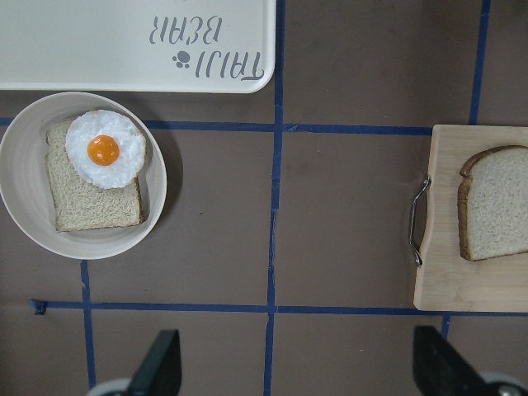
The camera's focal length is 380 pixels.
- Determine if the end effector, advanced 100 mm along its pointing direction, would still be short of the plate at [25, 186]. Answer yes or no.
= Yes.
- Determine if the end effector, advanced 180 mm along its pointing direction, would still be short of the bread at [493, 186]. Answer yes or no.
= Yes.
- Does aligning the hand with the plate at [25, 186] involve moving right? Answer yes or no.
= No.
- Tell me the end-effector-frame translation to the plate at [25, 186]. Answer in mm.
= 308 left; 44 up; 312 forward
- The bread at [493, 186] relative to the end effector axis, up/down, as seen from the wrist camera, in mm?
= 45 up
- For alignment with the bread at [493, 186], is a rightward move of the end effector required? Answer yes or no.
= Yes.
